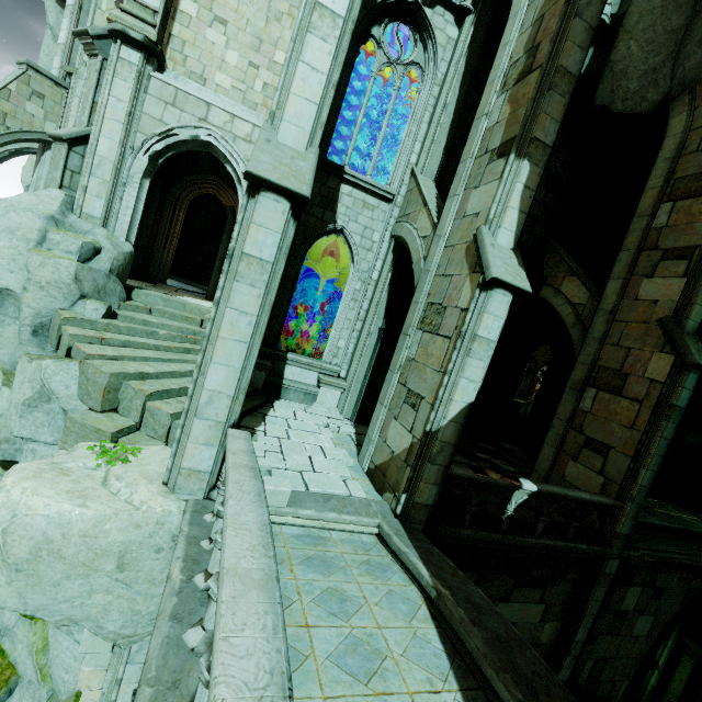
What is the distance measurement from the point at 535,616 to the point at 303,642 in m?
7.89

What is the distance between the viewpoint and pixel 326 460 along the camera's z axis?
326 inches

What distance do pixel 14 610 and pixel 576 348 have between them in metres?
13.4

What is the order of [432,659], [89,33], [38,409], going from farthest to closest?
[89,33] > [38,409] > [432,659]

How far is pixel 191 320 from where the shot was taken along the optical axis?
10.6 metres

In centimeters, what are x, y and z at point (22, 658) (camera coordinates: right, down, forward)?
(-669, 626, 714)

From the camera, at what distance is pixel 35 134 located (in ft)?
44.6

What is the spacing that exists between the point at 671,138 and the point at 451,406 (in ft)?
34.2

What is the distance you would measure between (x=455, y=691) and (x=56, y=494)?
5.37m

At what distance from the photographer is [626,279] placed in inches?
389

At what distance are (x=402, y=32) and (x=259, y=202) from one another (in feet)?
50.0

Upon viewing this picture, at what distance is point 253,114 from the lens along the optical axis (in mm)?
10023

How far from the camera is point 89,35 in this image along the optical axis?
8602mm

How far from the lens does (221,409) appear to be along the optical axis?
5.38 meters

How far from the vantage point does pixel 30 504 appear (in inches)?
174

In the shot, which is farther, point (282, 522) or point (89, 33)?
point (89, 33)

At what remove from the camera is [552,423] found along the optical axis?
35.4 ft

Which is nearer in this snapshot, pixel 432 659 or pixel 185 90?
pixel 432 659

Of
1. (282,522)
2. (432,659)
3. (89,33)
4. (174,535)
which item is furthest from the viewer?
(89,33)

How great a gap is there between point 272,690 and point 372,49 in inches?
586

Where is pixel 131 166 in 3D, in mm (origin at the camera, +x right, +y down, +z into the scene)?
(-5752, -4834, 9180)

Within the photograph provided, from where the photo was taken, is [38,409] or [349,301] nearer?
[38,409]

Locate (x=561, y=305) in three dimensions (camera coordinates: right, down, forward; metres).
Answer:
(7.04, -1.52, 11.76)
